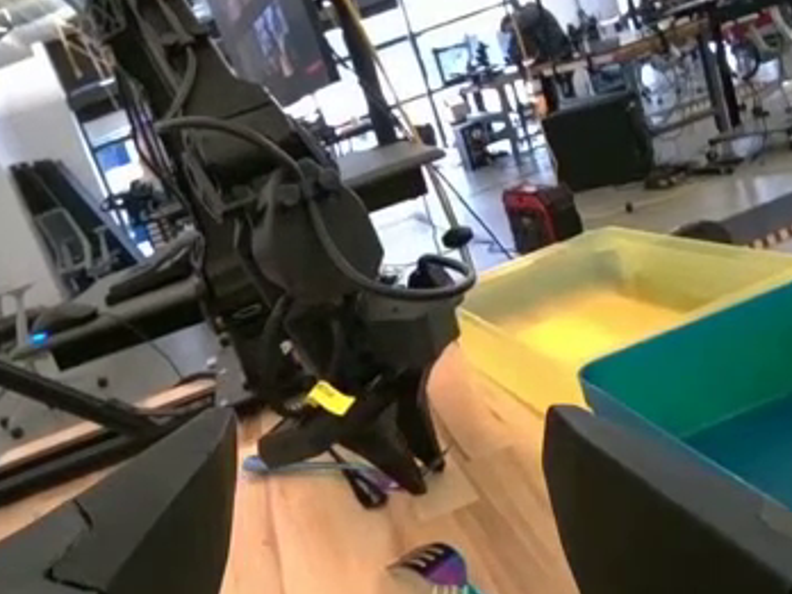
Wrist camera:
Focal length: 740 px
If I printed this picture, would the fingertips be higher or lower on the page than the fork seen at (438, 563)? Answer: higher
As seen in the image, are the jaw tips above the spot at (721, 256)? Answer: no
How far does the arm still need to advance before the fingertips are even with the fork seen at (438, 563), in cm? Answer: 24.3 cm
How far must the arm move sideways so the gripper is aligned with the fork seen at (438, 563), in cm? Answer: 5.0 cm to the right
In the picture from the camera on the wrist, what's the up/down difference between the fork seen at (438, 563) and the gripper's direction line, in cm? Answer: 22.6 cm down
